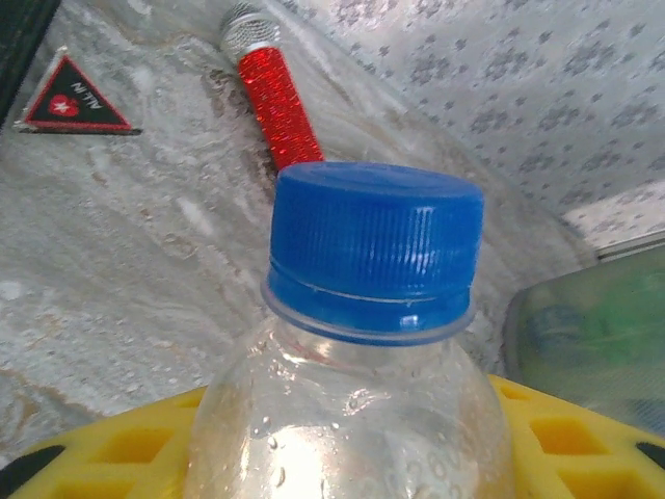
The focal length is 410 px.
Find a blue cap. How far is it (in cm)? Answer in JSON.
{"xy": [375, 243], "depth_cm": 5.9}
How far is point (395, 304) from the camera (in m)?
0.063
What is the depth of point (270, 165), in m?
0.344
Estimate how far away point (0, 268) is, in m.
0.214
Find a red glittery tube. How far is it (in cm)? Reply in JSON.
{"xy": [262, 68], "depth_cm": 31.9}
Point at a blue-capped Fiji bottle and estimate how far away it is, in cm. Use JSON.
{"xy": [351, 397], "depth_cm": 6.6}
